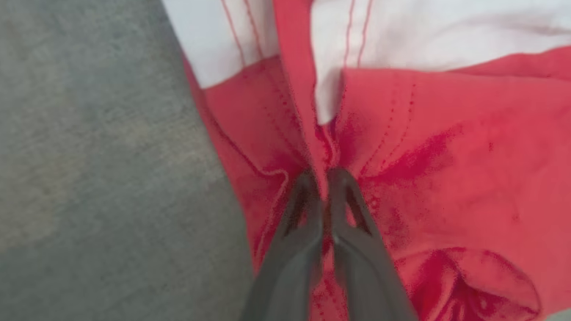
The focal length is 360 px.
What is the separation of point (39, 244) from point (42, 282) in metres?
0.01

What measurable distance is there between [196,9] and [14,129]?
0.169 feet

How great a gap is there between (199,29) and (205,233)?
0.192ft

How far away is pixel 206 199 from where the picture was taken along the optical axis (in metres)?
0.11

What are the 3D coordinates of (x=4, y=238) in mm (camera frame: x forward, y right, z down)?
(94, -67, 19)

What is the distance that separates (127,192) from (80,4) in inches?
1.88

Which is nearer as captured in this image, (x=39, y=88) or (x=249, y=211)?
(x=39, y=88)

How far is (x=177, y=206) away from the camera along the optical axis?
108mm

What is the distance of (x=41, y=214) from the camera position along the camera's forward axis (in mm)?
96

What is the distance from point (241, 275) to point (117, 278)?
0.04 meters

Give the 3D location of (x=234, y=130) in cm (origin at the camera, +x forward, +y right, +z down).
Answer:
(10.2, -1.4, -0.8)

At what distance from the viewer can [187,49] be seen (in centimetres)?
9.9

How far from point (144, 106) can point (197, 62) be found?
1.8cm

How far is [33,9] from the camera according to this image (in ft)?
0.29

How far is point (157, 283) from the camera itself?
0.11 metres

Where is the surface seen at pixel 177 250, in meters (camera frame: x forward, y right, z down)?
(0.111, -0.031, 0.026)

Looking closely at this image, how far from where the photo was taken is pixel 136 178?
0.10 m

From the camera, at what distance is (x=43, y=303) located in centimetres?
10.0

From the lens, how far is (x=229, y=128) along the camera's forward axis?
0.334 feet
